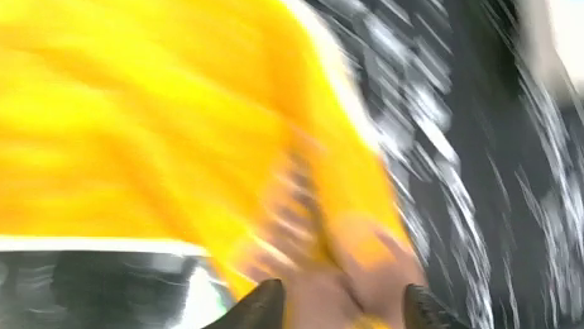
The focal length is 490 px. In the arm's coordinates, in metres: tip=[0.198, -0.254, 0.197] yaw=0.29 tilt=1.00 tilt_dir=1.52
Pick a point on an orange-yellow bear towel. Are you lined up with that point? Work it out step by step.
Orange-yellow bear towel: pixel (149, 93)
Spot straight below the gripper: (209, 276)
Error right in the picture ≈ -0.040 m
Error up in the picture ≈ 0.112 m
Picture right, in the arm's axes = (cos(yaw), sin(yaw)) = (cos(0.29), sin(0.29)) = (0.958, 0.286)
Picture up, in the arm's axes = (-sin(yaw), cos(yaw)) = (-0.286, 0.958)
Move = error right × picture right + error up × picture up = -0.040 × (0.958, 0.286) + 0.112 × (-0.286, 0.958) = (-0.070, 0.096) m
Goal = tip + move = (0.198, -0.254) + (-0.070, 0.096) = (0.128, -0.158) m
Length of the move = √((-0.070)² + 0.096²) = 0.119 m
Lined up (within 0.02 m)? 0.119 ≥ 0.02, so no
